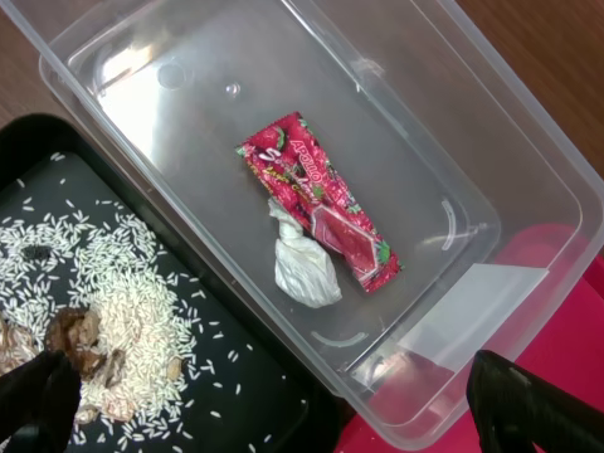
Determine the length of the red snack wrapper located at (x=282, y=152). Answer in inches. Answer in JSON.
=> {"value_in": 5.3}
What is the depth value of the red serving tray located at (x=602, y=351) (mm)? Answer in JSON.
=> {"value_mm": 325}
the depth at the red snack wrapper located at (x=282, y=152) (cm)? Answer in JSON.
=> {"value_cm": 28.0}
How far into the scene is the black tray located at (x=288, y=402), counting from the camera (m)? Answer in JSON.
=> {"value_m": 0.278}
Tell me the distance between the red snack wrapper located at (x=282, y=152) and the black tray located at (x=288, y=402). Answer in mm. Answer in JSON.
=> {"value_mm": 170}
